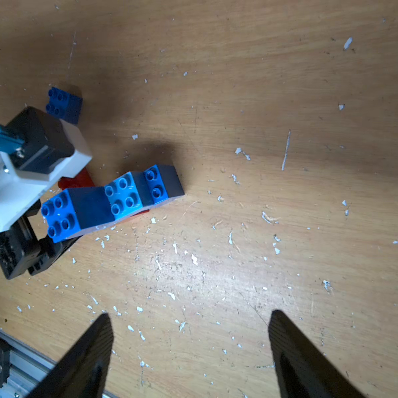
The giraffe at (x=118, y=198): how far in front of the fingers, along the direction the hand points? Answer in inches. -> Still 4.4 inches.
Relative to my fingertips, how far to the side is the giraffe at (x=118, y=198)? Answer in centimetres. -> Just about 6.0 centimetres left.
